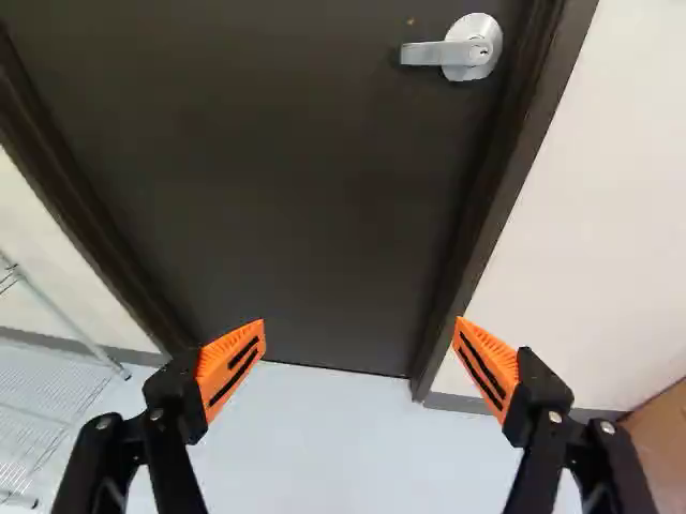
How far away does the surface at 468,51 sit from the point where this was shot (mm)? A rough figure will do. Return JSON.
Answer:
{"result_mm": 327}
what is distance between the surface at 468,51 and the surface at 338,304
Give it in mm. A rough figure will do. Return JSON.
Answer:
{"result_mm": 624}
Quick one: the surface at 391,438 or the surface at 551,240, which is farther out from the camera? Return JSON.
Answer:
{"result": "surface at 391,438"}
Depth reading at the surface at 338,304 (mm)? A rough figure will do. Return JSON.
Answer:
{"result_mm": 772}
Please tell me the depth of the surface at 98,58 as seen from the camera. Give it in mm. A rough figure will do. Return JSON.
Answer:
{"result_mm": 454}
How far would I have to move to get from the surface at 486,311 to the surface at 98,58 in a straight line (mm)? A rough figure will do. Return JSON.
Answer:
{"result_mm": 971}
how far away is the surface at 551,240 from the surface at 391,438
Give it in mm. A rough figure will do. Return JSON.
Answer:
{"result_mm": 730}
